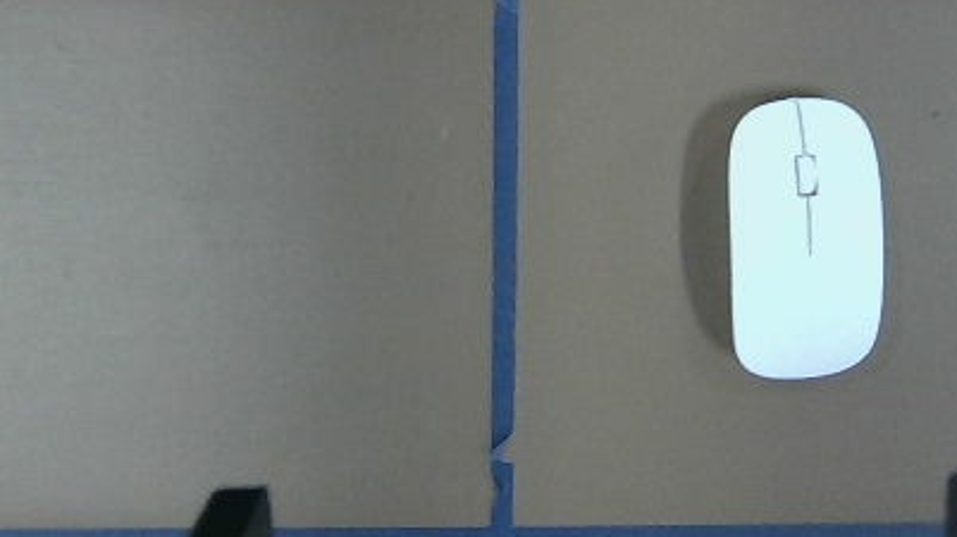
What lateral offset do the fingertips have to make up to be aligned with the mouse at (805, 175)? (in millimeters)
right: 92
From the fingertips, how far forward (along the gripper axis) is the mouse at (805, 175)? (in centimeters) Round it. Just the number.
26
